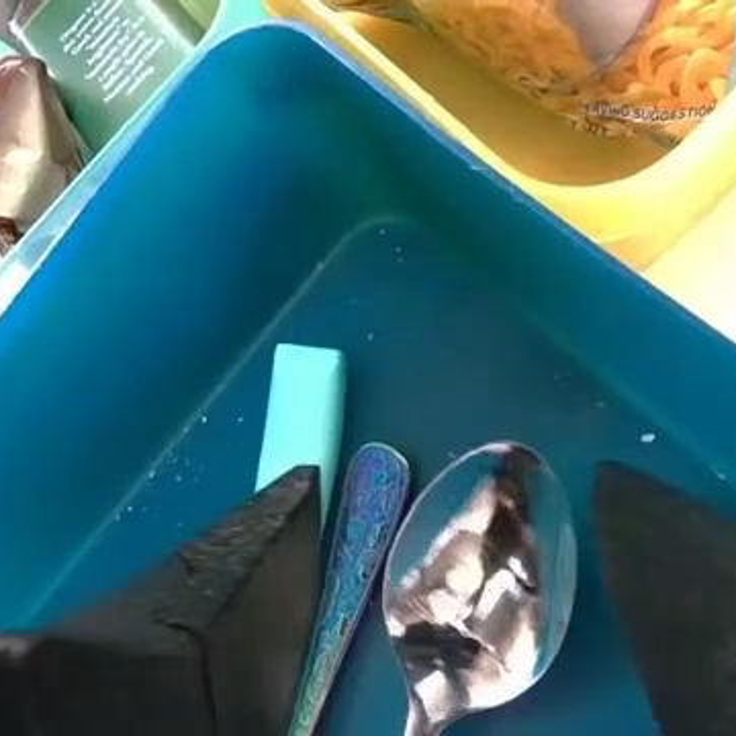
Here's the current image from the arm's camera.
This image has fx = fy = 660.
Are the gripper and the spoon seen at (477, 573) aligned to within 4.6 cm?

yes

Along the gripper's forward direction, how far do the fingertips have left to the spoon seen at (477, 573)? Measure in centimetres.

Something like 2.0 cm.

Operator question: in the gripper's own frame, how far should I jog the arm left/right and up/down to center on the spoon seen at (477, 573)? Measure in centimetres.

Go 0.7 cm right and 3.1 cm down.

